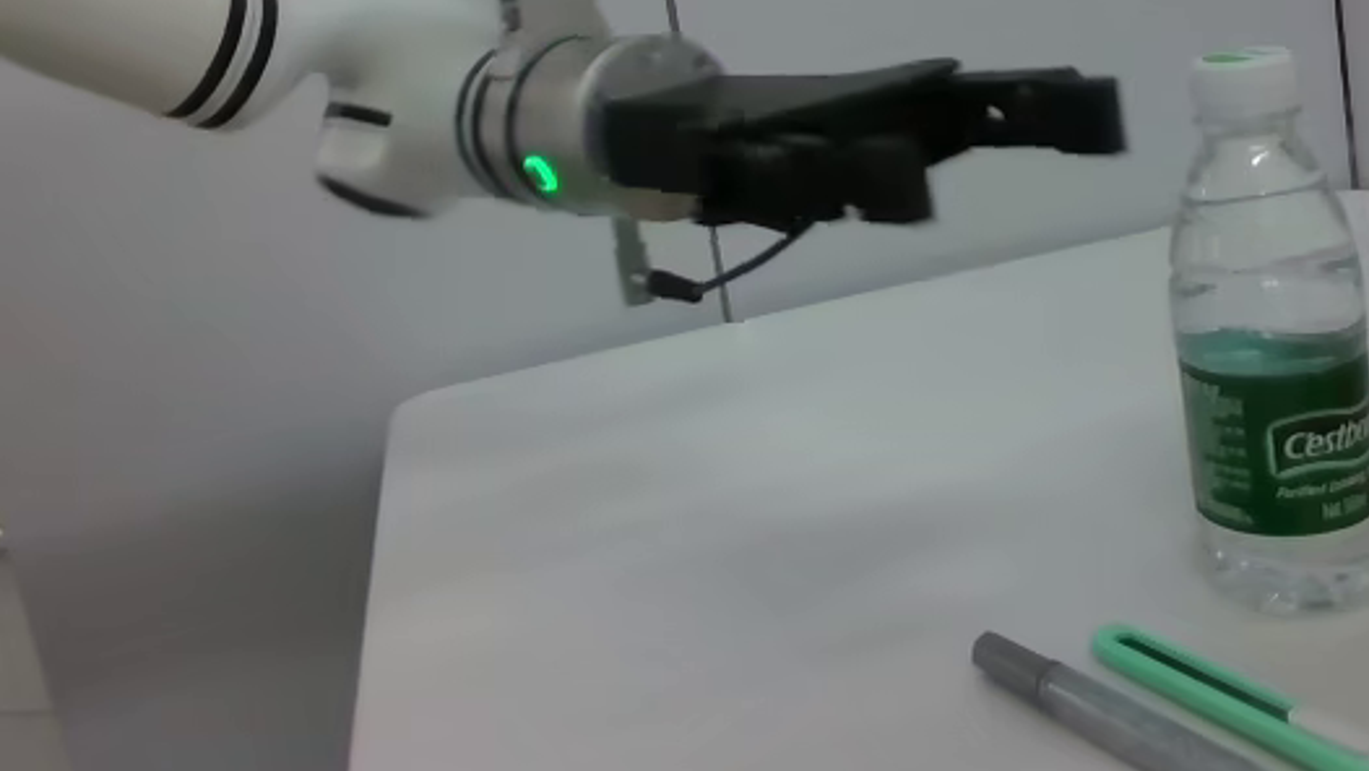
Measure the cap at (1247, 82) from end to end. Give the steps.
True span ≈ 3.0 cm
Edges: (1192, 88), (1295, 78)
Span in the image = sqrt((1295 - 1192)^2 + (88 - 78)^2) = 103 px
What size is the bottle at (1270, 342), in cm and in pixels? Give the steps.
True span ≈ 17.8 cm
Edges: (1245, 51), (1295, 614)
Span in the image = sqrt((1295 - 1245)^2 + (614 - 51)^2) = 565 px
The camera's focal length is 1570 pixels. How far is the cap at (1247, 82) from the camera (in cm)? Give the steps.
Distance = focal length * true span / span in the image = 1570 * 3.0 / 103 = 45.7 cm
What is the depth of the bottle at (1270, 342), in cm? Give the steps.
Distance = focal length * true span / span in the image = 1570 * 17.8 / 565 = 49.5 cm
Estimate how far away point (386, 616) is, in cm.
60.1
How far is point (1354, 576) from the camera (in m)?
0.50
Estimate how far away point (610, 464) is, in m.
0.71
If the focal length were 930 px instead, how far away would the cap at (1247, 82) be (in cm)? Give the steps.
Distance = focal length * true span / span in the image = 930 * 3.0 / 103 = 27.1 cm
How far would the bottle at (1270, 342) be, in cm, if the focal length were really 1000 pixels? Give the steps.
Distance = focal length * true span / span in the image = 1000 * 17.8 / 565 = 31.5 cm
